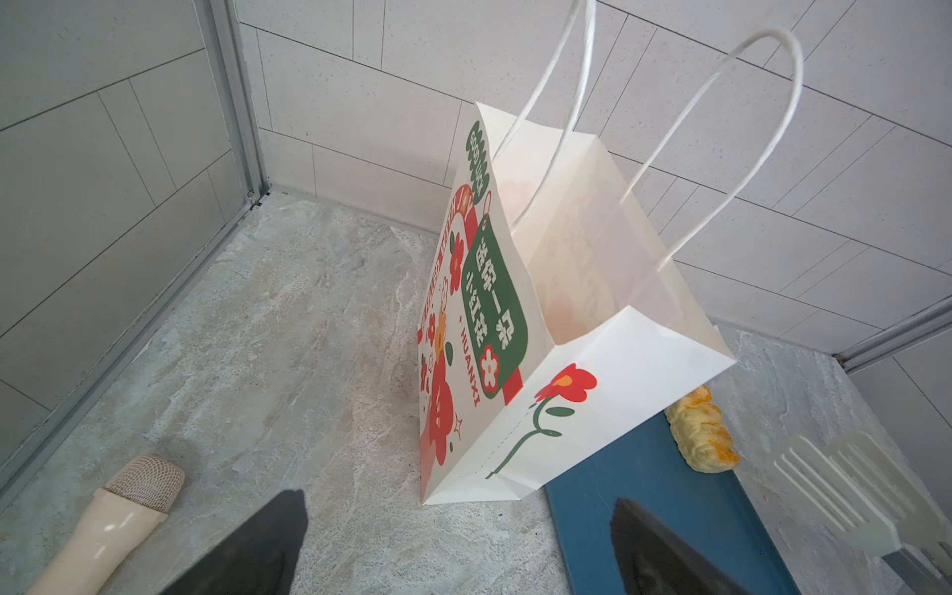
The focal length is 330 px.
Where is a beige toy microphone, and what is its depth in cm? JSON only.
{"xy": [130, 505], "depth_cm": 25.5}
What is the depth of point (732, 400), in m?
0.565
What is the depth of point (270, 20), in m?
0.429
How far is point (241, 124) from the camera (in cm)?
50.1
